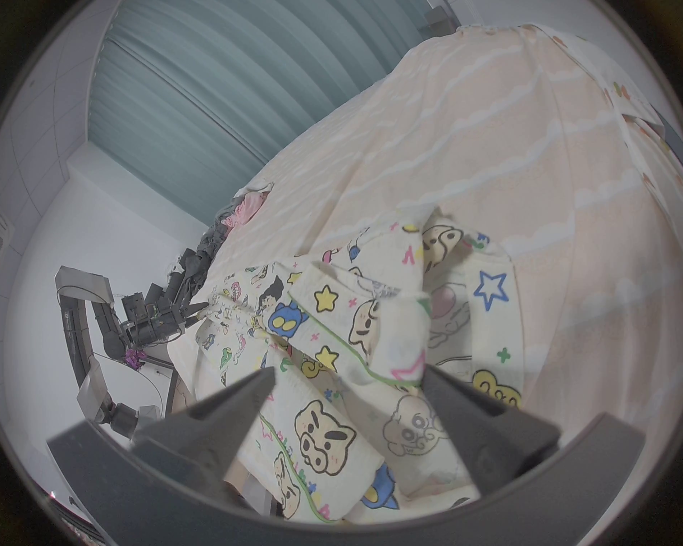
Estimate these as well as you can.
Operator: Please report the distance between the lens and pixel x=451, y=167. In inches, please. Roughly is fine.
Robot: 6
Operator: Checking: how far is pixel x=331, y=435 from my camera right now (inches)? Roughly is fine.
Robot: 4
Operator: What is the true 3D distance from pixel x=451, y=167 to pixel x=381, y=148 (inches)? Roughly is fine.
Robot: 6
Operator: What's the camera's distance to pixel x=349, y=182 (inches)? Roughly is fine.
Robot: 11
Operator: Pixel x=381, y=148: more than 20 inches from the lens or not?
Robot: No
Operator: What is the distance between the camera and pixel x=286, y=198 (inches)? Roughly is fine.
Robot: 18
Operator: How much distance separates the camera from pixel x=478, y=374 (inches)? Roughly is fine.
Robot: 3
